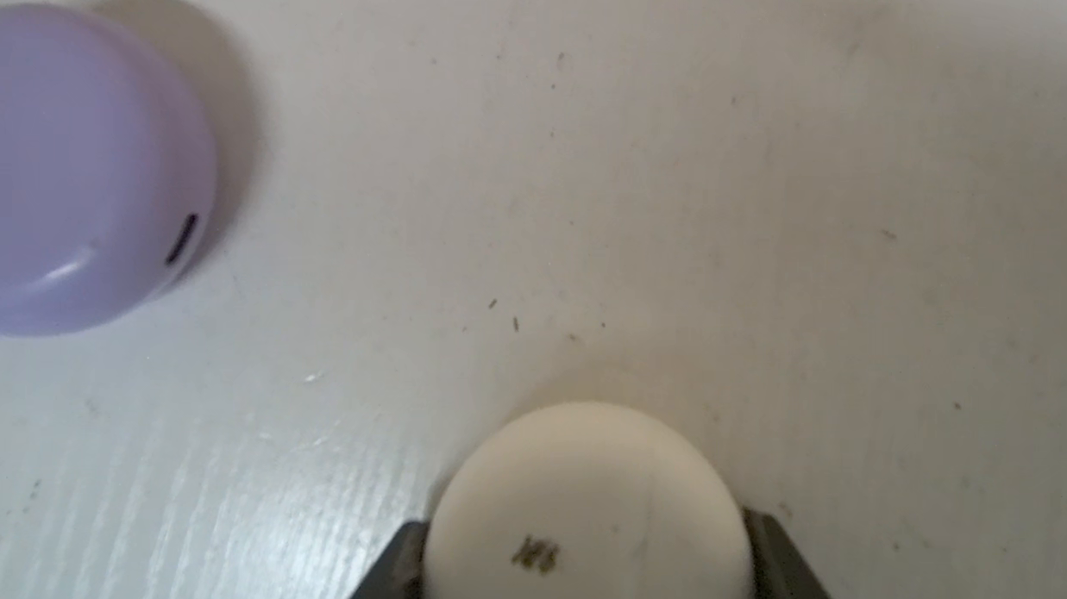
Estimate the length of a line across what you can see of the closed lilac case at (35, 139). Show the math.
Real size: about 4.8 cm
Edge pixels: (35, 3), (35, 337)
Size in pixels = 337 - 3 = 334 px
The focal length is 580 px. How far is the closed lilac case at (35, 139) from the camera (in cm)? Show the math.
Distance = focal length * real size / size in pixels = 580 * 4.8 / 334 = 8.3 cm
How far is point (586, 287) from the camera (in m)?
0.102
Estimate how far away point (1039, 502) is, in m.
0.098
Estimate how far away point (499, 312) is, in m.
0.102
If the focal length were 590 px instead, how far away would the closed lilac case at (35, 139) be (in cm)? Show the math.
Distance = focal length * real size / size in pixels = 590 * 4.8 / 334 = 8.5 cm
